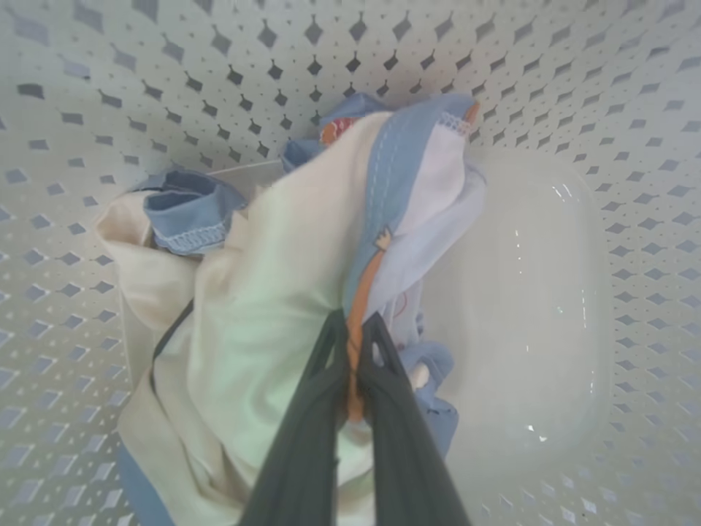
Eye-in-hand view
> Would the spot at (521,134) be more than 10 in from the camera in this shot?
no
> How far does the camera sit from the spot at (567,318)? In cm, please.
Estimated at 20.1 cm.
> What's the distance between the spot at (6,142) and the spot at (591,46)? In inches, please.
They're about 7.3 in apart.
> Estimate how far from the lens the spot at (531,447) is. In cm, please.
The depth is 19.6 cm.
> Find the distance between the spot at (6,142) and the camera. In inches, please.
It's roughly 3.9 in from the lens.
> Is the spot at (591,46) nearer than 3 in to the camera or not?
no
